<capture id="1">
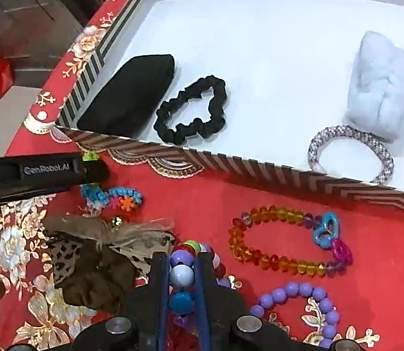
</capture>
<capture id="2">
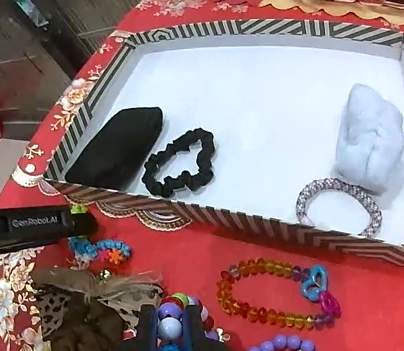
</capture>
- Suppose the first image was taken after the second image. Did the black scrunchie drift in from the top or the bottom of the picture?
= the bottom
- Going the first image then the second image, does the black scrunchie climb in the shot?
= no
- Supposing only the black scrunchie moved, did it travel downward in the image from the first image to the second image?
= yes
